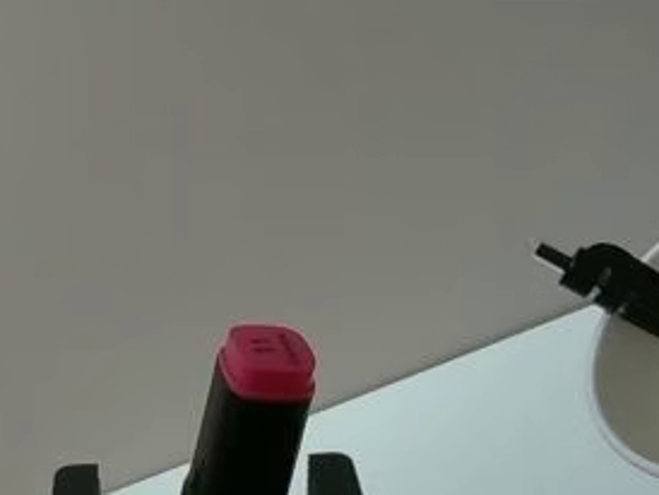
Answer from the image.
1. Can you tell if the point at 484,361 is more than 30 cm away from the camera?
Yep.
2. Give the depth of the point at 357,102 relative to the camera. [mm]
401 mm.
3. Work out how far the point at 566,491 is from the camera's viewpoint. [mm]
399 mm.
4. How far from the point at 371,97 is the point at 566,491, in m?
0.177 m.
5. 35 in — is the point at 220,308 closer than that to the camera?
Yep.
